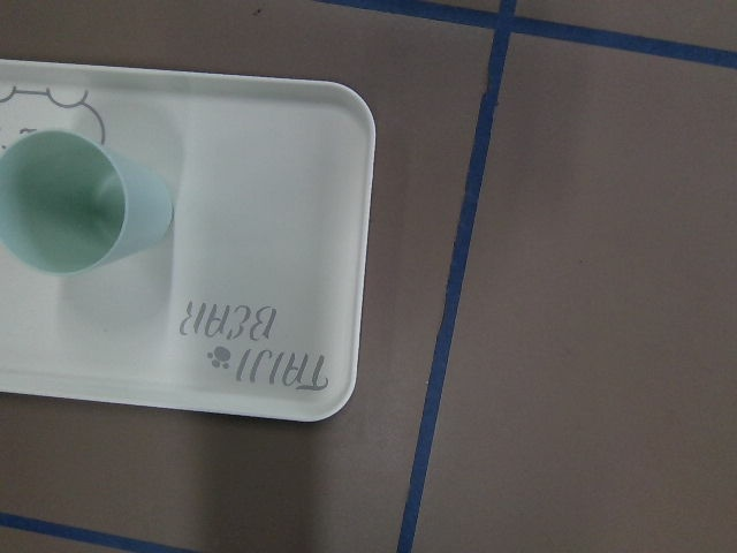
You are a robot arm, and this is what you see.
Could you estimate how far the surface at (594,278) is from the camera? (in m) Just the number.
0.354
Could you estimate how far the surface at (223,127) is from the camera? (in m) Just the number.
0.352
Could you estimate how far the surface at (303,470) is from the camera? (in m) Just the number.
0.373
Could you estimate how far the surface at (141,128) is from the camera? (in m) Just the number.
0.354
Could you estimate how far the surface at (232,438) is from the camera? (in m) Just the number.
0.373
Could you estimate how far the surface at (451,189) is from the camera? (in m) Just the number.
0.351
